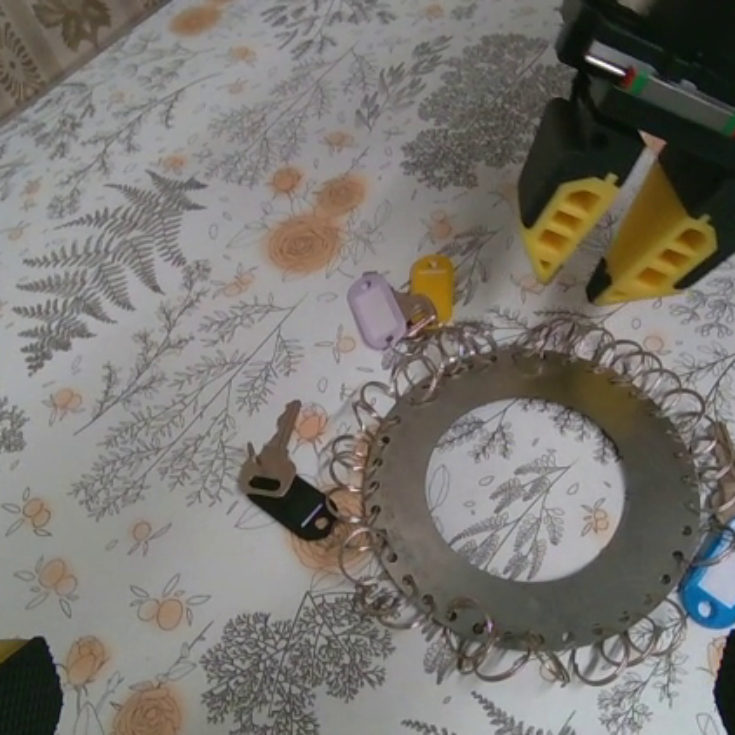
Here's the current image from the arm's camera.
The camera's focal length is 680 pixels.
the blue tag horizontal side vs hand: Right.
the blue tag z-depth: 0.263 m.
